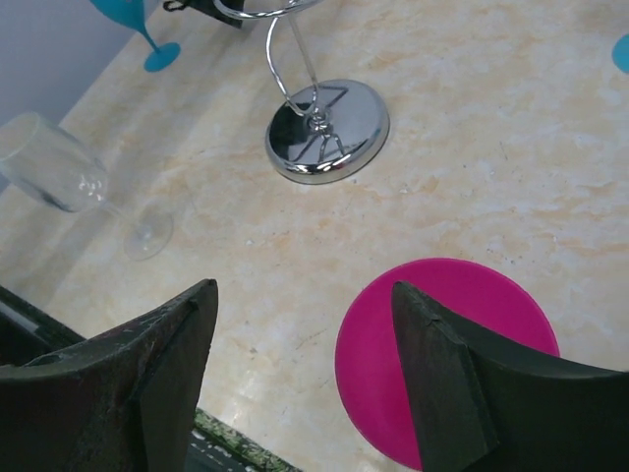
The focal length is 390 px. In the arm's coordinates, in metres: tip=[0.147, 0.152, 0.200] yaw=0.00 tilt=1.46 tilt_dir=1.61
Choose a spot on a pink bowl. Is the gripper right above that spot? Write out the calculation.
Pink bowl: pixel (477, 292)
Where the gripper would land: (388, 390)
Error right in the image ≈ 0.064 m
Error up in the image ≈ 0.003 m
Image right, in the arm's axes = (cos(yaw), sin(yaw)) = (cos(0.00), sin(0.00)) = (1.000, 0.000)
Image up, in the arm's axes = (-sin(yaw), cos(yaw)) = (0.000, 1.000)
Move = error right × image right + error up × image up = 0.064 × (1.000, 0.000) + 0.003 × (0.000, 1.000) = (0.064, 0.003) m
New position = tip + move = (0.147, 0.152) + (0.064, 0.003) = (0.211, 0.155) m
Length of the move = √(0.064² + 0.003²) = 0.064 m
Lined up (within 0.02 m)? 0.064 ≥ 0.02, so no
